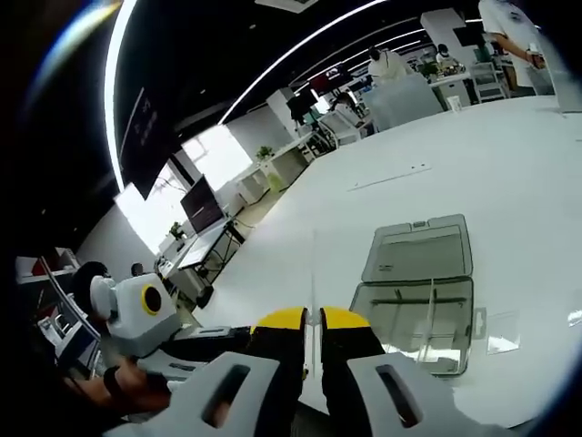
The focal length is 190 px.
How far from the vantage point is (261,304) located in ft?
1.378

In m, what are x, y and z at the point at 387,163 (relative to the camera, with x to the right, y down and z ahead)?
(0.287, -0.209, 0.615)

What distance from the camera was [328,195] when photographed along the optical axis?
2.262ft

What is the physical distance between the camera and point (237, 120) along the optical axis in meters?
5.027

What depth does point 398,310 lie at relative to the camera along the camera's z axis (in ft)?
0.758

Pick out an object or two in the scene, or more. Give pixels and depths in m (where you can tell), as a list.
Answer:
- white bench [473,155]
- divider [314,273]
- dual guide fixture [423,305]: 0.213 m

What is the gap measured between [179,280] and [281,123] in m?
5.789

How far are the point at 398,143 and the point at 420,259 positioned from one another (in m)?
0.636

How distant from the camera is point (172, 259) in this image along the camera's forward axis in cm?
202.0

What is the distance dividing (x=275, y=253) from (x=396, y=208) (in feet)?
1.206

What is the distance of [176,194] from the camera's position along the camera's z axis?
11.908 ft

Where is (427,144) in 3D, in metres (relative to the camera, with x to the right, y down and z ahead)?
(0.438, -0.283, 0.552)

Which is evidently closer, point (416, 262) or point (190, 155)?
point (416, 262)

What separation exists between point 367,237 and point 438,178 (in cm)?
24.2

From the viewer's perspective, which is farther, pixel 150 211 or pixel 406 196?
pixel 150 211

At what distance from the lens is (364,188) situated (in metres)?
0.573

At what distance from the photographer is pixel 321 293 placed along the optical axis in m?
0.349

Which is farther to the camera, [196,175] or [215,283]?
[196,175]
